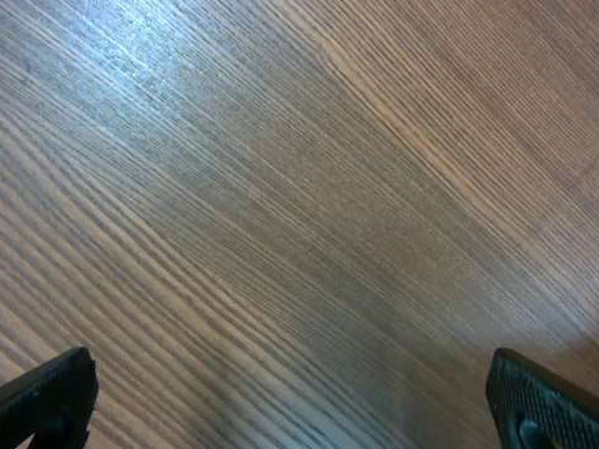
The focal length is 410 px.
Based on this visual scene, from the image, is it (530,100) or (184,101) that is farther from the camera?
(530,100)

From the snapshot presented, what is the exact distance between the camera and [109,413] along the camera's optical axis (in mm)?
213

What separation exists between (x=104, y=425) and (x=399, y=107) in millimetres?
233

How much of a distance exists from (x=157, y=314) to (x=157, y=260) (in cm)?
2.9

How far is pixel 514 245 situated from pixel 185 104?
20.1 cm

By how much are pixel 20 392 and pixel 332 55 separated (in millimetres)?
194

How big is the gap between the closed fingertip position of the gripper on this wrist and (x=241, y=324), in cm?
12.8

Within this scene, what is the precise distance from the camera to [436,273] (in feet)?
0.763

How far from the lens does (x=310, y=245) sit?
0.219 metres

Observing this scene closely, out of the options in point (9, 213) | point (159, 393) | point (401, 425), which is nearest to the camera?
point (9, 213)

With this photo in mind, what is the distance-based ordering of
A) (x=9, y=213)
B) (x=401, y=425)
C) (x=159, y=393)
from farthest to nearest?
(x=401, y=425), (x=159, y=393), (x=9, y=213)

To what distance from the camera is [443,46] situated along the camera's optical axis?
0.219 metres

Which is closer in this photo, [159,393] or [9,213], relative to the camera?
[9,213]

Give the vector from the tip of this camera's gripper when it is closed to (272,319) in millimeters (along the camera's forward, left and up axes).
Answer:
(125, 13, -18)

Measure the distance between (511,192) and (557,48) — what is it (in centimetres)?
8.5

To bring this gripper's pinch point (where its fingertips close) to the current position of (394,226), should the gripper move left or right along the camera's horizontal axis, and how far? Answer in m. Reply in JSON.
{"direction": "right", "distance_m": 0.055}

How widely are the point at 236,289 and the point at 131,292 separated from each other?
0.054 m

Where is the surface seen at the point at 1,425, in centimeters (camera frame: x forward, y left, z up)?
(6.5, 4.9, -3.3)

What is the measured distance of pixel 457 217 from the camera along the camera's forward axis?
231 mm

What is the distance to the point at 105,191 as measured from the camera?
20.0 centimetres

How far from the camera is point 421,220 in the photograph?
227 millimetres

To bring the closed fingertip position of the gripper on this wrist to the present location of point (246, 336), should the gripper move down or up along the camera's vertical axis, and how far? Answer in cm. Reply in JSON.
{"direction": "down", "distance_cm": 2.7}

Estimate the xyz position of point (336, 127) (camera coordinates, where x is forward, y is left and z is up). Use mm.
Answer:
(215, -19, 51)

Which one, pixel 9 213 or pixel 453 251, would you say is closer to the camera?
pixel 9 213

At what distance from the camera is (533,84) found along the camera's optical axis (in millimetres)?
229

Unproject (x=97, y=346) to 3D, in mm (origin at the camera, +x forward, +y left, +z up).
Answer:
(208, 105, -63)

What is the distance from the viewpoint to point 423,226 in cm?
22.8
